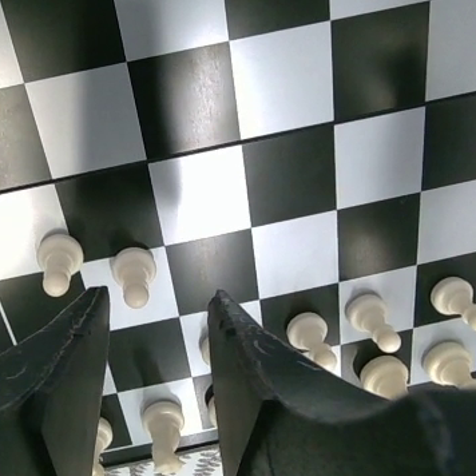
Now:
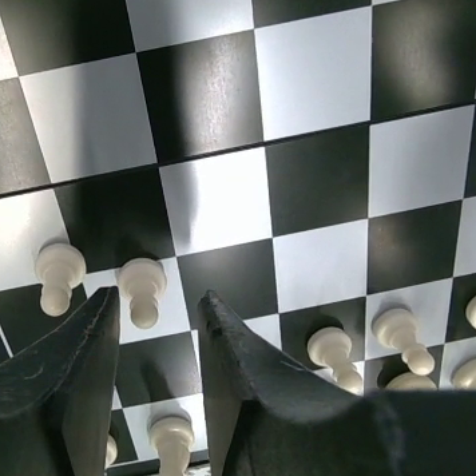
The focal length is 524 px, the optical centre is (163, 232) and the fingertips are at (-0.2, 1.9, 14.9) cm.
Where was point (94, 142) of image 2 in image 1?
[90, 141]
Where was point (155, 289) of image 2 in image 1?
[146, 275]
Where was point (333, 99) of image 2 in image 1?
[300, 102]
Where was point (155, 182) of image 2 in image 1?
[145, 177]
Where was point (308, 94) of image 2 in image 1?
[278, 98]
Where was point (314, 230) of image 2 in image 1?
[289, 221]
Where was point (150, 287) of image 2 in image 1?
[141, 272]
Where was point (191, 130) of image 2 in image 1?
[176, 130]
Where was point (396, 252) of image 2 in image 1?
[364, 241]
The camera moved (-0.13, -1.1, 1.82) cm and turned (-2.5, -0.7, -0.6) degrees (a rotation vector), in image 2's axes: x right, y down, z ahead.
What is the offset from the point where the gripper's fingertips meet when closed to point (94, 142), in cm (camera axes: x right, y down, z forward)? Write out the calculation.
In image 1: (90, 141)
Lens distortion: small
With the camera's turn undone = (90, 141) rotated by (2.5, 0.7, 0.6) degrees = (97, 117)
Disparity in y = 117 − 142 = -25 px
Pixels from centre = 117 − 232 = -115 px
Depth = (focal length × move down − pixels from centre × move ahead) / disparity = (524 × (-1.1) − (-115) × 1.82) / (-25) = (-576.4 − (-209.3)) / (-25) = -367.1 / (-25) = 14.7 cm
Right of the camera = (x − centre x) × depth / focal length = (94 − 163) × 14.7 / 524 = -1.9 cm
Down from the camera = (y − centre y) × depth / focal length = (142 − 232) × 14.7 / 524 = -2.5 cm
From the fingertips = (right, down, depth) − fingertips = (-1.9, -2.5, 14.7) − (-0.2, 1.9, 14.9) = (-1.7, -4.4, -0.2) cm
Between the fingers? no
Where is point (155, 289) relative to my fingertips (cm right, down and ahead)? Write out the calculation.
In image 1: (146, 275)
Lens distortion: small
With the camera's turn undone = (146, 275) rotated by (2.5, 0.7, 0.6) degrees = (152, 252)
Disparity in y = 252 − 289 = -37 px
Pixels from centre = 252 − 232 = 20 px
Depth = (focal length × move down − pixels from centre × move ahead) / disparity = (524 × (-1.1) − 20 × 1.82) / (-37) = (-576.4 − 36.4) / (-37) = -612.8 / (-37) = 16.6 cm
Right of the camera = (x − centre x) × depth / focal length = (155 − 163) × 16.6 / 524 = -0.3 cm
Down from the camera = (y − centre y) × depth / focal length = (289 − 232) × 16.6 / 524 = 1.8 cm
From the fingertips = (right, down, depth) − fingertips = (-0.3, 1.8, 16.6) − (-0.2, 1.9, 14.9) = (-0.1, -0.1, 1.7) cm
Between the fingers? maybe
